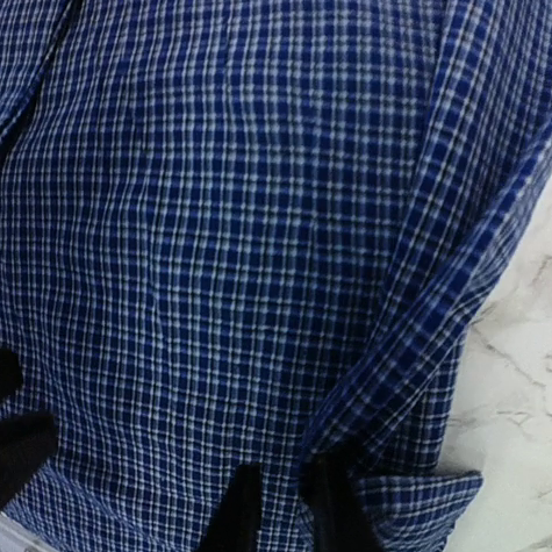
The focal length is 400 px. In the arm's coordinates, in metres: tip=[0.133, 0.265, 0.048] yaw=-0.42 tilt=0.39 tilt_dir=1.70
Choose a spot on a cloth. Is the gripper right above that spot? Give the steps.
Cloth: at (249, 215)
Going straight down, the gripper lands at: (276, 478)
Gap right in the image: about -0.015 m
Gap up in the image: about 0.066 m
Image right, in the arm's axes = (cos(yaw), sin(yaw)) = (cos(-0.42), sin(-0.42)) = (0.913, -0.408)
Image up, in the arm's axes = (-sin(yaw), cos(yaw)) = (0.408, 0.913)
Move = gap right * image right + gap up * image up = -0.015 * (0.913, -0.408) + 0.066 * (0.408, 0.913) = (0.013, 0.066) m
Target = tip + move = (0.133, 0.265) + (0.013, 0.066) = (0.146, 0.331) m
Distance to move = sqrt(0.013^2 + 0.066^2) = 0.067 m
Lined up (within 0.02 m)? 0.067 >= 0.02, so no
